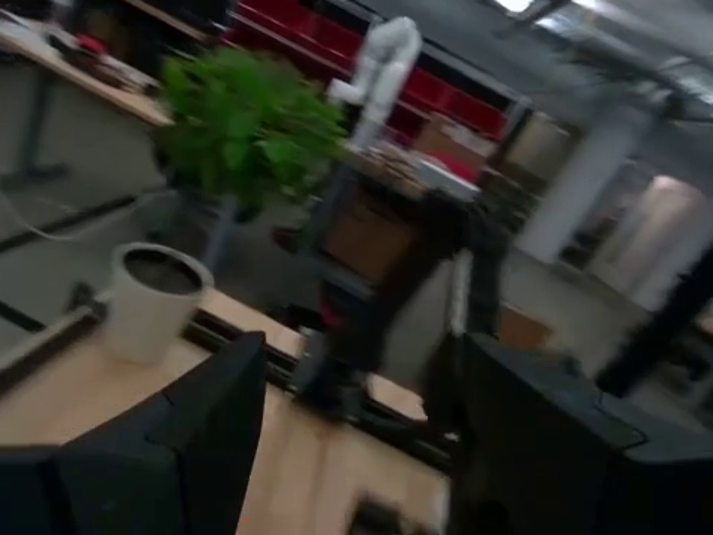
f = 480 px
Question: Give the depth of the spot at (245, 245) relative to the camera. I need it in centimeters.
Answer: Its depth is about 324.4 centimeters.

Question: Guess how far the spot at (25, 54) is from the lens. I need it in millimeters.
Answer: Looks like 2056 millimeters.

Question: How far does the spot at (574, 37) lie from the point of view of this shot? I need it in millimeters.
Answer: Around 5053 millimeters.

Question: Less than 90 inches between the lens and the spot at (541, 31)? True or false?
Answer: false

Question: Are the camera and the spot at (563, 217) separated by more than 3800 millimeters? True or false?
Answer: true

